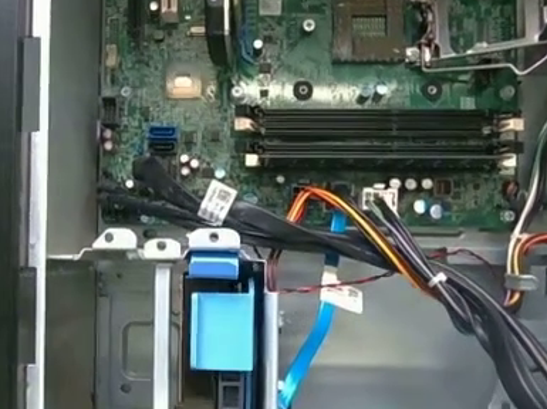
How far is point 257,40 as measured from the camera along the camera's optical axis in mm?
334

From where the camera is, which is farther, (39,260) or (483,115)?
(483,115)

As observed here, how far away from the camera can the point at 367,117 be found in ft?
1.10

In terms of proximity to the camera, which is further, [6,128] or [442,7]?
[442,7]

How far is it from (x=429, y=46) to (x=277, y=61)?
0.09 meters

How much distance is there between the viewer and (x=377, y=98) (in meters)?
0.34

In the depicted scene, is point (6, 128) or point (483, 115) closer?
point (6, 128)

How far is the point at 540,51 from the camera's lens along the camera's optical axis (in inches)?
12.95

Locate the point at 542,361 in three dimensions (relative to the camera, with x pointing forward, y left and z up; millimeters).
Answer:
(249, -115, -68)

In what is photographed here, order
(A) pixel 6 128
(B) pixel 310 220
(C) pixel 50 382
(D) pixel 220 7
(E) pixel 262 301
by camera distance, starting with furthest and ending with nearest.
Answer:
(B) pixel 310 220, (D) pixel 220 7, (C) pixel 50 382, (E) pixel 262 301, (A) pixel 6 128

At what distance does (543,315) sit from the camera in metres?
0.29

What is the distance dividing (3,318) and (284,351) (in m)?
0.20

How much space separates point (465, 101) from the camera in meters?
0.34

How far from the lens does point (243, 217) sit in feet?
0.87

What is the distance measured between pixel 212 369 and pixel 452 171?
0.21 meters

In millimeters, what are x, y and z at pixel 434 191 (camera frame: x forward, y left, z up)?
(333, -90, 7)

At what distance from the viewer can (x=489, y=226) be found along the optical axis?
1.116 ft

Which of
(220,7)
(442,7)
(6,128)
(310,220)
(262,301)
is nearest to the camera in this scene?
(6,128)

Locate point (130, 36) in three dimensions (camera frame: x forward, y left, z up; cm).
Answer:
(34.0, 8.7, 10.1)

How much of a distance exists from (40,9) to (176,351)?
126 millimetres

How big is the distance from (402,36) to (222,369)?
0.787ft

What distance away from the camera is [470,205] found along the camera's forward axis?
340 millimetres

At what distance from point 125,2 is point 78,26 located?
0.06 metres
